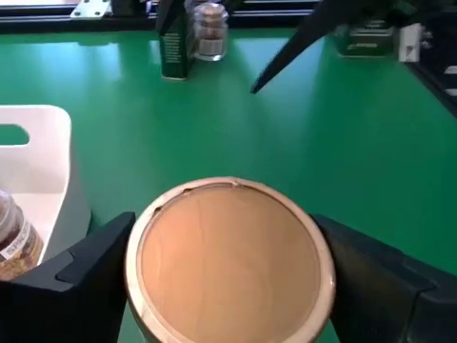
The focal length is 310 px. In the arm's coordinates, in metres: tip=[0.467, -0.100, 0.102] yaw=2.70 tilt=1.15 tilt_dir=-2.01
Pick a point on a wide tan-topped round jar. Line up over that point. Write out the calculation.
Wide tan-topped round jar: pixel (229, 256)
Spot straight below the gripper: (212, 228)
Gap right in the picture ≈ 0.003 m
Gap up in the picture ≈ -0.020 m
Picture right, in the arm's axes = (cos(yaw), sin(yaw)) = (cos(2.70), sin(2.70)) = (-0.904, 0.427)
Picture up, in the arm's axes = (-sin(yaw), cos(yaw)) = (-0.427, -0.904)
Move = gap right · picture right + gap up · picture up = 0.003 · (-0.904, 0.427) + (-0.020) · (-0.427, -0.904) = (0.006, 0.019) m
New position = tip + move = (0.467, -0.100) + (0.006, 0.019) = (0.473, -0.081) m
Length of the move = √(0.006² + 0.019²) = 0.01992 m
Lined up to begin with (within 0.02 m)? 0.01992 < 0.02, so yes
